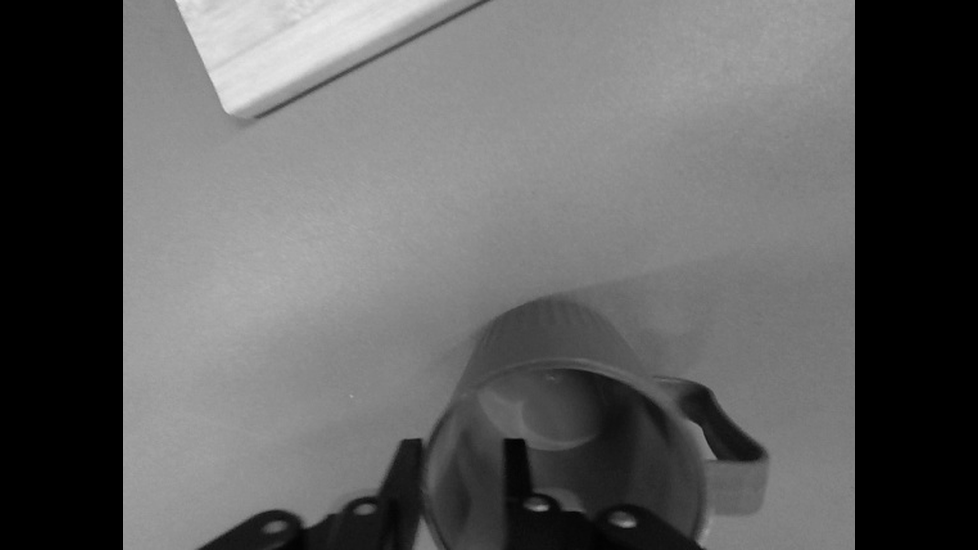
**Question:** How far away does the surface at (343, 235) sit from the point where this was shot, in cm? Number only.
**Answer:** 24.1

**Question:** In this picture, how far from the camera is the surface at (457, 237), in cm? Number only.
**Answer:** 23.1

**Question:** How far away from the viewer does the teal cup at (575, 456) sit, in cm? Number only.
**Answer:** 20.8

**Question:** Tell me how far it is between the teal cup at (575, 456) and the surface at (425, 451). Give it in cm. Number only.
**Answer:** 9.2

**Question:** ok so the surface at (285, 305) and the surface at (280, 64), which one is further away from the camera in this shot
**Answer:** surface at (285, 305)

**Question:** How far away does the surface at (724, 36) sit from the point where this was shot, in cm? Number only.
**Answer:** 20.1

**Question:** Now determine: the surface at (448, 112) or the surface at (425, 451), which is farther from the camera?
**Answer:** surface at (448, 112)

